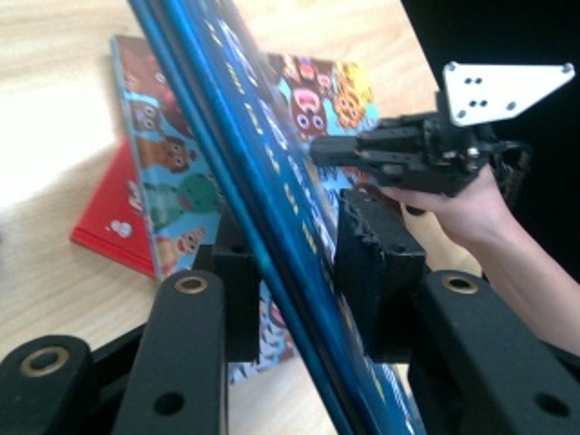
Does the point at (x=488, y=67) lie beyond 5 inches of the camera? Yes.
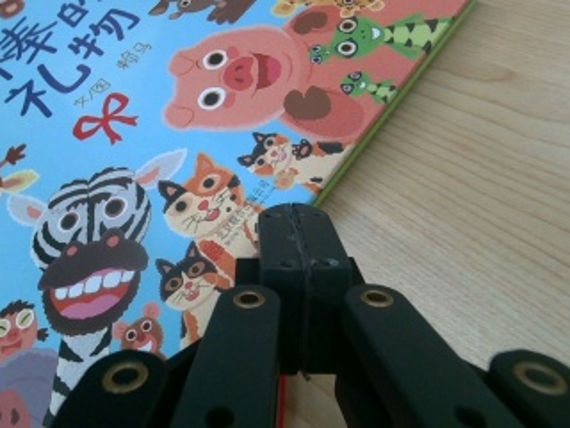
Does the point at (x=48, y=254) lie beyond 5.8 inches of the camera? No.
